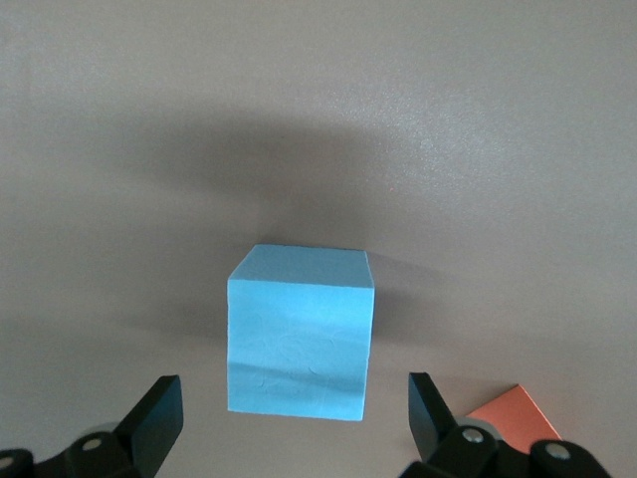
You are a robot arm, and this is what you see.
- What movement along the gripper's own three axes takes its tips to the blue block at 300,301?
- right 0.003m, then up 0.037m, then back 0.009m
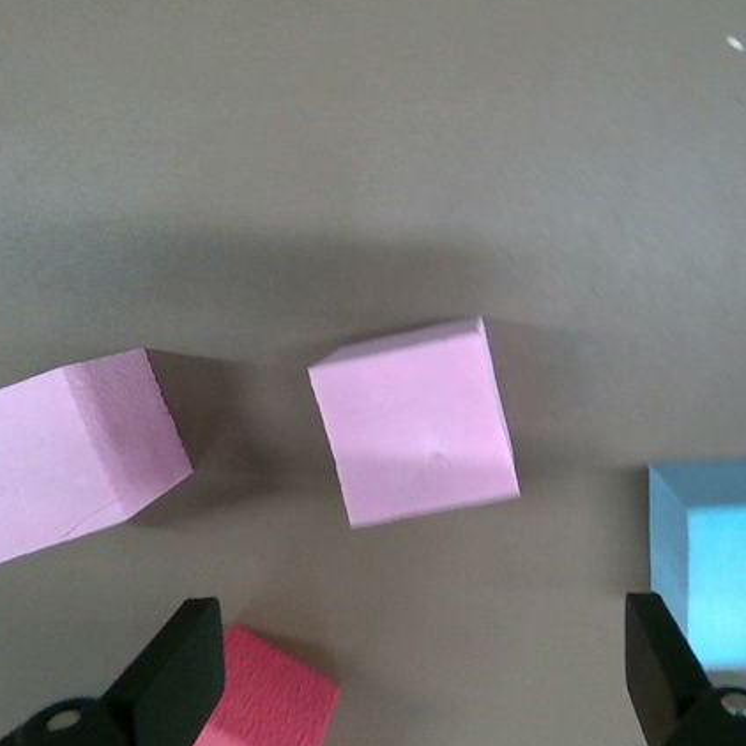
- What movement along the gripper's own three axes takes its tips to the pink cube at 266,727?
- left 0.071m, then down 0.103m, then forward 0.101m
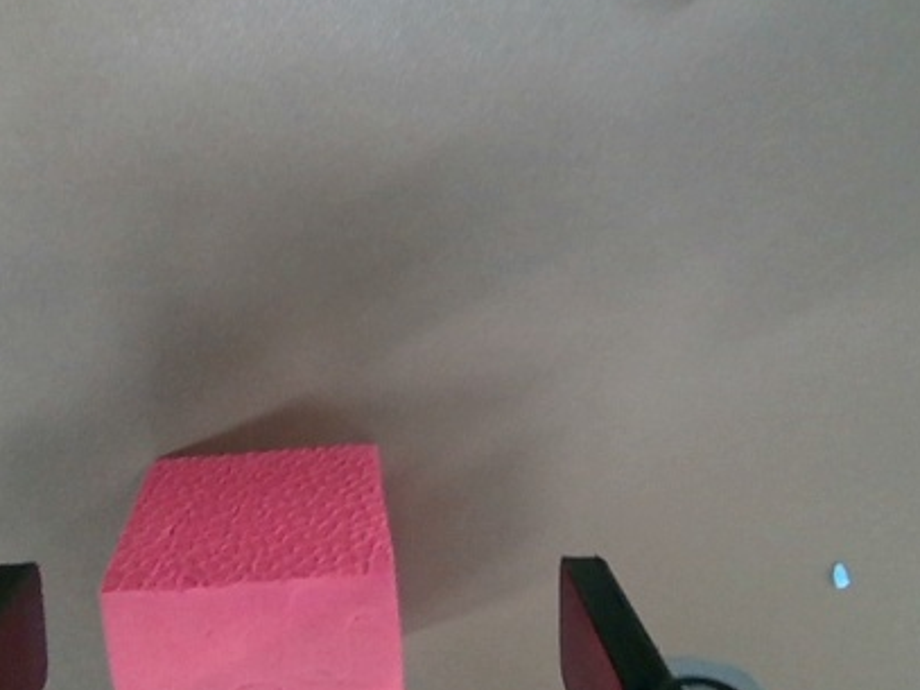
- What movement along the gripper's own three axes takes its tips to the pink block at 252,614?
- left 0.011m, then down 0.014m, then forward 0.012m
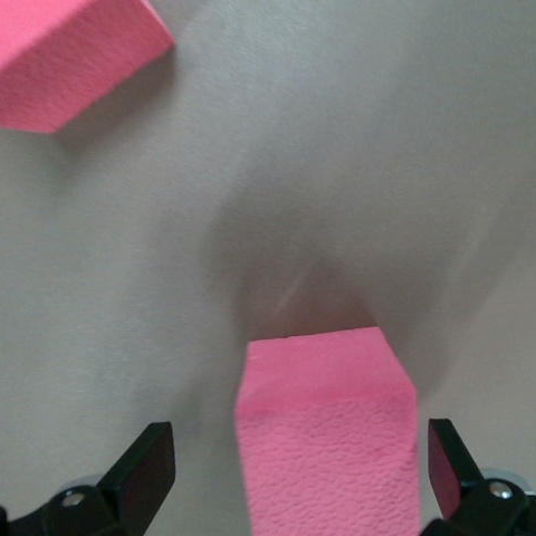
- What movement along the gripper's own three axes takes its tips to the pink block at 325,410?
- right 0.009m, then up 0.018m, then back 0.026m
